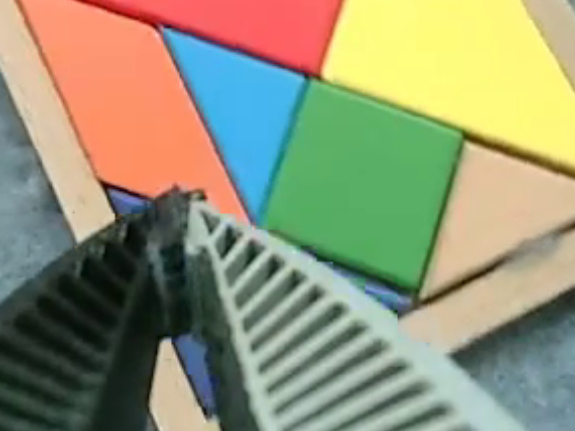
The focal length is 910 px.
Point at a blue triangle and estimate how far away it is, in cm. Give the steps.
Position in the image: (247, 95)
Endpoints: (207, 126), (304, 79)
Apparent size = sqrt((304 - 207)^2 + (126 - 79)^2) = 108 px
Real size: about 2.3 cm
Distance = focal length * real size / apparent size = 910 * 2.3 / 108 = 19.4 cm
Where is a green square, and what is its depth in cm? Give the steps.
Position in the image: (364, 176)
Endpoints: (283, 158), (440, 212)
Apparent size = sqrt((440 - 283)^2 + (212 - 158)^2) = 166 px
Real size: about 3.4 cm
Distance = focal length * real size / apparent size = 910 * 3.4 / 166 = 18.6 cm
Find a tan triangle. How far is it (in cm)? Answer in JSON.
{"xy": [507, 200], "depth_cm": 19.0}
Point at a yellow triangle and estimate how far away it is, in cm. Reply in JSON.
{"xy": [434, 35], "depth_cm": 19.8}
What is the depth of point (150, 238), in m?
0.12
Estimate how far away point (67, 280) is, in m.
0.11
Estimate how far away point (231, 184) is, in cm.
18.9
